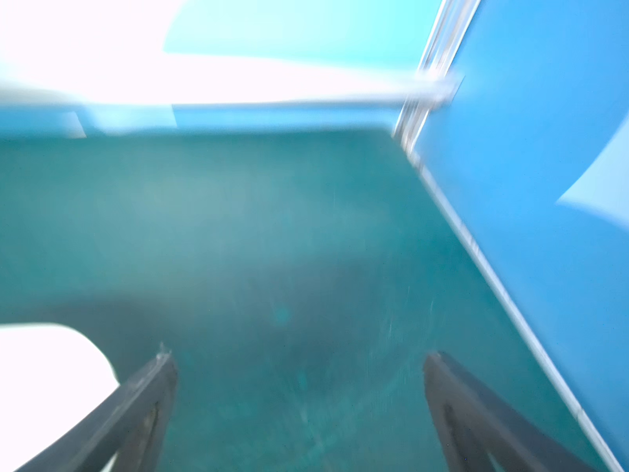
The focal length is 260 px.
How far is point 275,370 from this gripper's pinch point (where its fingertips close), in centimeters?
15.7

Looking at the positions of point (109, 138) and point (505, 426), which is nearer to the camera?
point (505, 426)

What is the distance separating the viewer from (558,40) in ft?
0.946

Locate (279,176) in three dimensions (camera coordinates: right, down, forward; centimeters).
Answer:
(-5.5, -8.5, 39.7)

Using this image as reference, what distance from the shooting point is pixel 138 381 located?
0.075 metres

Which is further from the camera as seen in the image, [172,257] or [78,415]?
[172,257]

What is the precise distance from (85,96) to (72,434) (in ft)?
1.488

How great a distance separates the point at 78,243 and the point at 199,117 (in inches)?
10.52

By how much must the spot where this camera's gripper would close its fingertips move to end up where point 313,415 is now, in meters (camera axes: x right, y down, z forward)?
(0.006, 0.089, 0.125)

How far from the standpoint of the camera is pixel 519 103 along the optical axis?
33.1 centimetres

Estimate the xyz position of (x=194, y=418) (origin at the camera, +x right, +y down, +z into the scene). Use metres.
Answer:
(-0.096, 0.134, 0.207)

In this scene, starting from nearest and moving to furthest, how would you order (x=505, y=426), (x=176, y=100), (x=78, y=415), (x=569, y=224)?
(x=505, y=426) → (x=78, y=415) → (x=569, y=224) → (x=176, y=100)

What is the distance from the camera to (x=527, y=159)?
0.326 metres

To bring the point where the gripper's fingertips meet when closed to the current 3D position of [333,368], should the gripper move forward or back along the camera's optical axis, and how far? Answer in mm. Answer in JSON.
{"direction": "forward", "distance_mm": 149}

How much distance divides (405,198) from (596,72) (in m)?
0.210

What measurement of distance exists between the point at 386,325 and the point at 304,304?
8.5 centimetres

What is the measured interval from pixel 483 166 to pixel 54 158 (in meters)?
0.621

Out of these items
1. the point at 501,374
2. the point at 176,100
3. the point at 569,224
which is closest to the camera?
the point at 501,374

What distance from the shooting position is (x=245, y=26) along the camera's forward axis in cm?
34.6

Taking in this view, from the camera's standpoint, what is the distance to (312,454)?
20.6cm

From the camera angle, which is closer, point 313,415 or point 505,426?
point 505,426

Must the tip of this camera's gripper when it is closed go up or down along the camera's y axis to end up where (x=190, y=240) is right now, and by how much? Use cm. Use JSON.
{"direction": "up", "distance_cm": 4.2}

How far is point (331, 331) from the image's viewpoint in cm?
26.6

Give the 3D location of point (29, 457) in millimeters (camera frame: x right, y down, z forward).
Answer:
(-196, 142, 171)

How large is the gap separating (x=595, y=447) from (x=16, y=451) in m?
0.439

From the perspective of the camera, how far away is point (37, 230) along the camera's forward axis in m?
0.282

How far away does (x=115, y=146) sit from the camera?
0.392 meters
